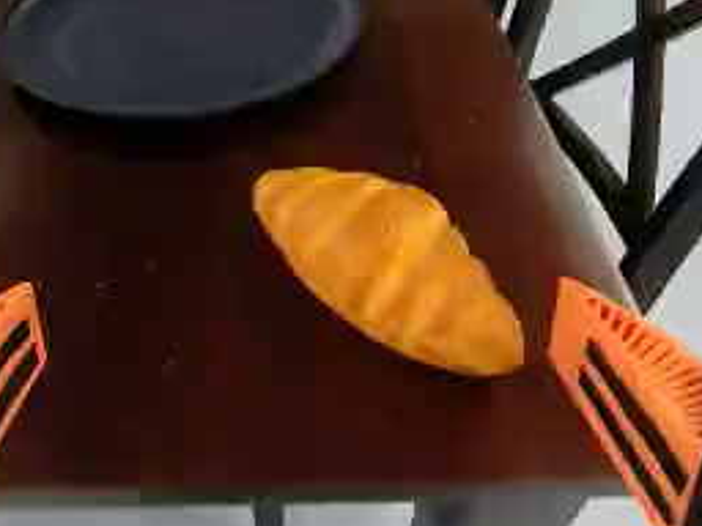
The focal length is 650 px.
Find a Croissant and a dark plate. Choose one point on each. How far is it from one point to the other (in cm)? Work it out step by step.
Croissant: pixel (371, 242), depth ~ 26.8 cm
Dark plate: pixel (176, 28), depth ~ 47.1 cm
Gap in the image plane ~ 17.6 cm
Depth gap = 47.1 - 26.8 = 20.3 cm
Total distance = sqrt(gap in the image plane**2 + depth gap**2) = sqrt(17.6**2 + 20.3**2) = 26.9 cm
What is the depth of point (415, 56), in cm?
45.1
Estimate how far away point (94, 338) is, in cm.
28.1
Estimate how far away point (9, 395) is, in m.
0.163
